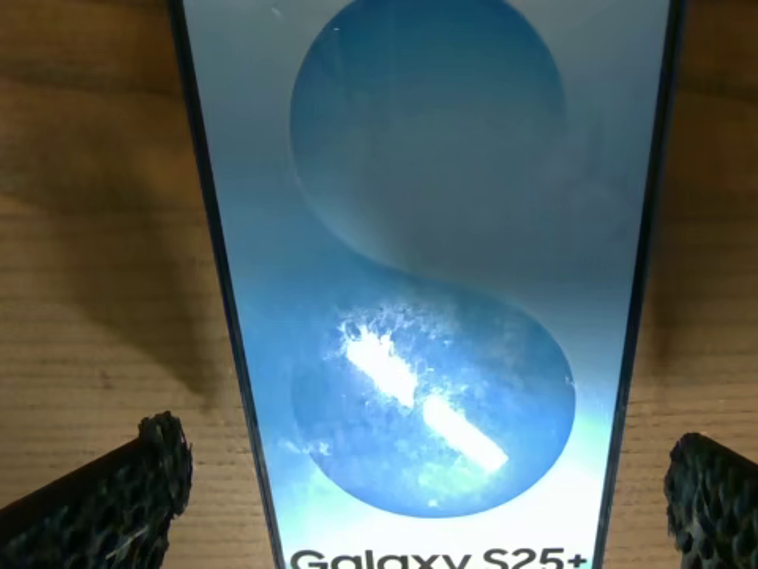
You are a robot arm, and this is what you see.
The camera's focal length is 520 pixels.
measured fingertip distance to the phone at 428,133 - 2.3 inches
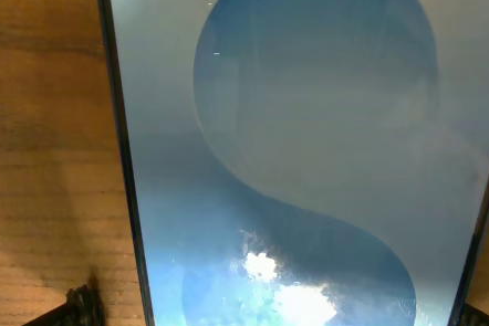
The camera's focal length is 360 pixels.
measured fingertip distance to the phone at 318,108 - 2.3 inches
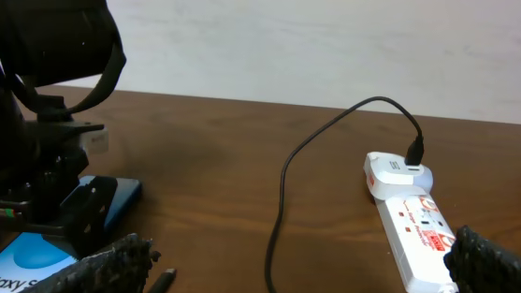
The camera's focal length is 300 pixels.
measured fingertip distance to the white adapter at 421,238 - 9.5 inches
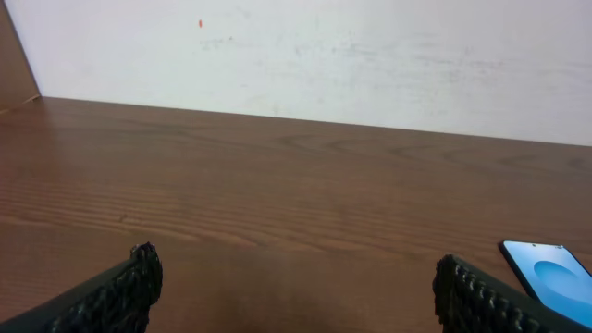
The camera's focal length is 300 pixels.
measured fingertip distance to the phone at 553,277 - 13.5 inches
